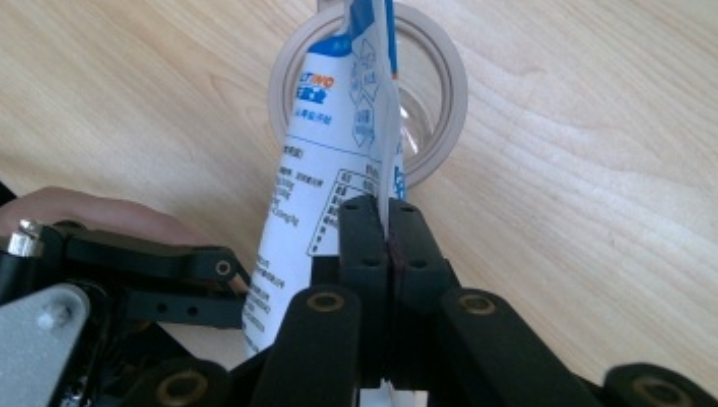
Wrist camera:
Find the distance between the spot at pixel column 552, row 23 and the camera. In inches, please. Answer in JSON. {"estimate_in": 10.6}
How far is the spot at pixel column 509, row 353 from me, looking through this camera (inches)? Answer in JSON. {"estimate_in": 2.4}
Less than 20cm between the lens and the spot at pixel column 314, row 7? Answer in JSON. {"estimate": false}
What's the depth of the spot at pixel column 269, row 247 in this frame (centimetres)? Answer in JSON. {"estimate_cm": 14.4}
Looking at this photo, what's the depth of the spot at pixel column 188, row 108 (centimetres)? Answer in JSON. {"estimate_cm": 27.3}
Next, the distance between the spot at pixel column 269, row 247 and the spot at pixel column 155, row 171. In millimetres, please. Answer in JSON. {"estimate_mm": 165}
